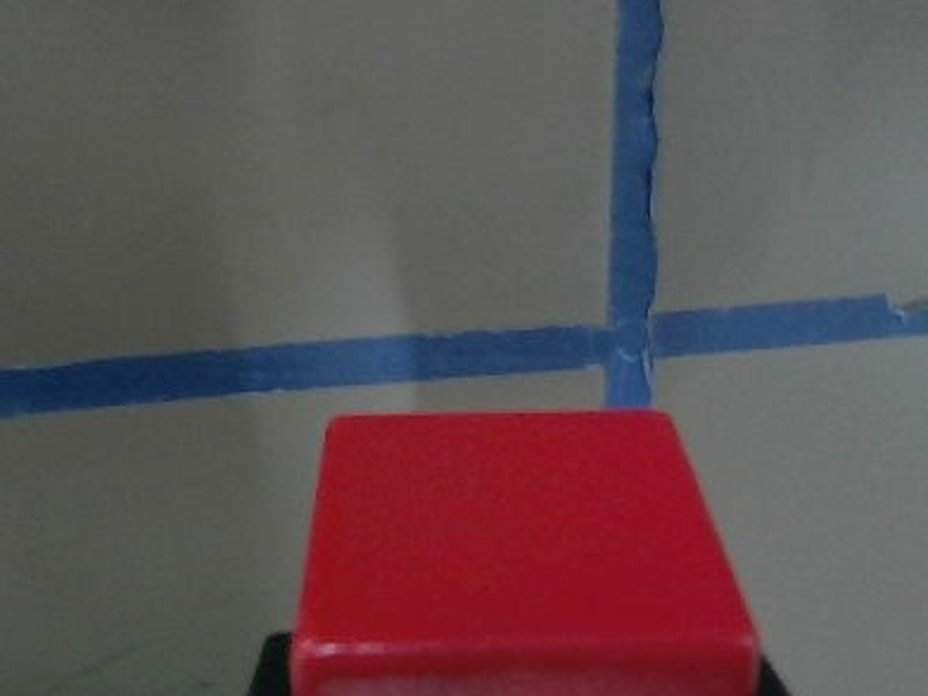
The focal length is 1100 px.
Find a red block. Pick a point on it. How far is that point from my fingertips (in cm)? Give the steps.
Where the fingertips would meet: at (502, 689), depth: about 16.0 cm
Red block: at (523, 668), depth: about 11.9 cm
Forward = object depth - fingertip depth = 11.9 - 16.0 = -4.1 cm
Right of the fingertips: about -0.1 cm
Down from the fingertips: about -1.7 cm
Straight-line distance = sqrt(forward^2 + right^2 + down^2) = sqrt((-4.1)^2 + (-0.1)^2 + (-1.7)^2) = 4.4 cm
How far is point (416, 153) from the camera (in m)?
0.20
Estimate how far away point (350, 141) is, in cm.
20.3
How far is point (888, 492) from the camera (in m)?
0.24
